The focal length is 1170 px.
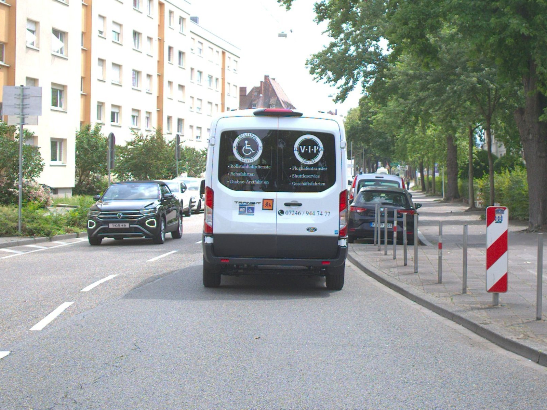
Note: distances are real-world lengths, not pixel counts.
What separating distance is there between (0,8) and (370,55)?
1071 inches

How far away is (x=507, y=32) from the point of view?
108 ft

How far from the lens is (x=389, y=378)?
30.1 ft

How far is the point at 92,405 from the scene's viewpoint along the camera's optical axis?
7.91 meters

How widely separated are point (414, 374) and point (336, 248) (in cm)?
587

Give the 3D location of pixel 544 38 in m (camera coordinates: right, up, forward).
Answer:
(7.09, 4.33, 30.55)

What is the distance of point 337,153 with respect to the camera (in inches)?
605

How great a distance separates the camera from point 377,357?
10350mm

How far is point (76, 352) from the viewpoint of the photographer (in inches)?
402

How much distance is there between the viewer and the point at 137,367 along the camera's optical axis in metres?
9.50

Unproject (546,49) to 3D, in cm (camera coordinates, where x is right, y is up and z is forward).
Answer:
(707, 400, 3022)

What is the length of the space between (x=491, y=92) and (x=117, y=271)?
27460 millimetres

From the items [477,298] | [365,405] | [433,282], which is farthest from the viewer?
[433,282]

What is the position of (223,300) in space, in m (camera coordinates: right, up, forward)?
(-0.64, -1.20, 14.74)

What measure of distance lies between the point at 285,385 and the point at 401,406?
1.09 metres

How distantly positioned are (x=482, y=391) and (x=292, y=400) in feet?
5.12

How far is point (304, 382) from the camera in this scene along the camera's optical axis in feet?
29.4

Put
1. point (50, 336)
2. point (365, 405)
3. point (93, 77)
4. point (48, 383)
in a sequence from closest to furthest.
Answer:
point (365, 405) < point (48, 383) < point (50, 336) < point (93, 77)

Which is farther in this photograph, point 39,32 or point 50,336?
point 39,32

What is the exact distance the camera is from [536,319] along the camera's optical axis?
12499 mm

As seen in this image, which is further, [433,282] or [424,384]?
[433,282]

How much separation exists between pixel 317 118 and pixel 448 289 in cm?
297

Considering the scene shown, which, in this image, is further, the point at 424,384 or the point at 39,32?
the point at 39,32
